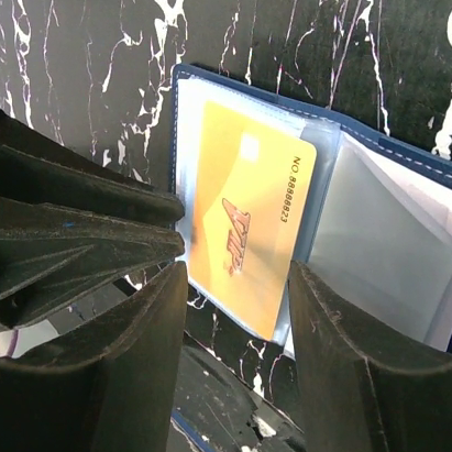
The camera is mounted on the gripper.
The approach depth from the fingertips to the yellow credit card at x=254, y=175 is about three centimetres.
